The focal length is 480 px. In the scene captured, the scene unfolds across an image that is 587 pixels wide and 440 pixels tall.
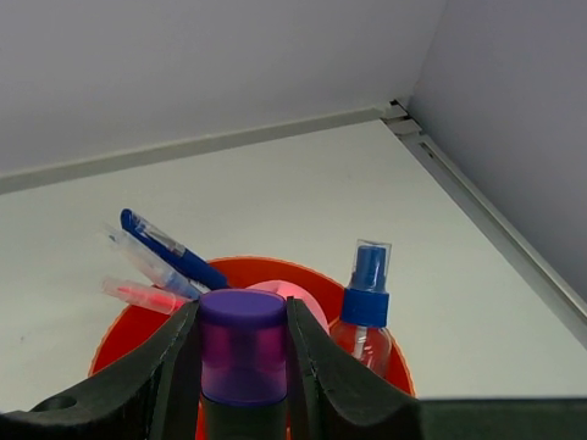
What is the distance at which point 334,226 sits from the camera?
428mm

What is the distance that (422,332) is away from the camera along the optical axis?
362 mm

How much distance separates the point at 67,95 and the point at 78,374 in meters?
0.242

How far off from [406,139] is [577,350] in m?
0.279

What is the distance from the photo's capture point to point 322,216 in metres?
0.435

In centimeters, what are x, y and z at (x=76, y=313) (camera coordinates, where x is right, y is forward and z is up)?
(-15.5, 33.1, -6.7)

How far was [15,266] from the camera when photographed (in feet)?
1.154

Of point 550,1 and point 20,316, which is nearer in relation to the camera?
point 20,316

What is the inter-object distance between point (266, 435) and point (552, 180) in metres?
0.403

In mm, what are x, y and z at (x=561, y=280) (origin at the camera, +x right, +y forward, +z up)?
(237, 438, -54)

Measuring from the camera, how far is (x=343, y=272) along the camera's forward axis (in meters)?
0.393

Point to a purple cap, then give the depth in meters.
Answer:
(242, 357), 0.133 meters

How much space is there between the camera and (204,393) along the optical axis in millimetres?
141

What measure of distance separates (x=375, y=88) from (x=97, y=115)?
1.011 ft

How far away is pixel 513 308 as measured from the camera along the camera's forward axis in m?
0.389

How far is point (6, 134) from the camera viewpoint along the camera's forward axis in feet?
1.337

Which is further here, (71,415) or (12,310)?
(12,310)

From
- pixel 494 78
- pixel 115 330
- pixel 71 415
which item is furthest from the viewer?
pixel 494 78

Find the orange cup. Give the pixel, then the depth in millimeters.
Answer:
[118, 343], 223 millimeters

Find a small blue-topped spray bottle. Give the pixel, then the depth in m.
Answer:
[366, 308], 0.227 m
